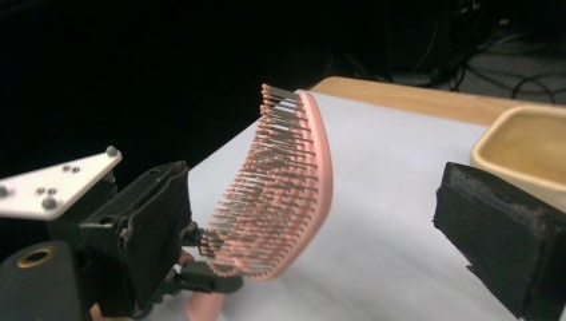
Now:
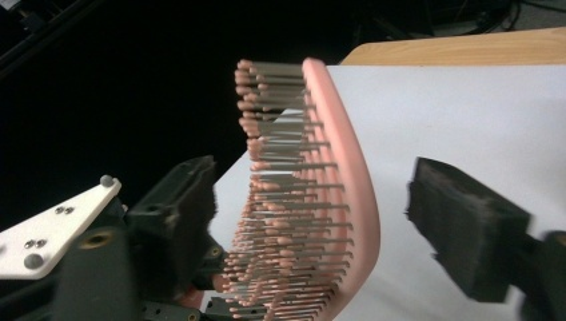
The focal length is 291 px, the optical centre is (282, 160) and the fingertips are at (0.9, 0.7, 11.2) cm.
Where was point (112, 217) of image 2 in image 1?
[109, 185]
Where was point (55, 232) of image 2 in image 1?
[63, 185]
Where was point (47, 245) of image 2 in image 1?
[58, 193]
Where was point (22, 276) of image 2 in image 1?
[36, 214]
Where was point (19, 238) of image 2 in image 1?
[29, 185]
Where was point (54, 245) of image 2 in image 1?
[63, 195]
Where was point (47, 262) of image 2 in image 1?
[59, 207]
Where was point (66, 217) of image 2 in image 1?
[72, 175]
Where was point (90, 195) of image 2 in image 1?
[94, 161]
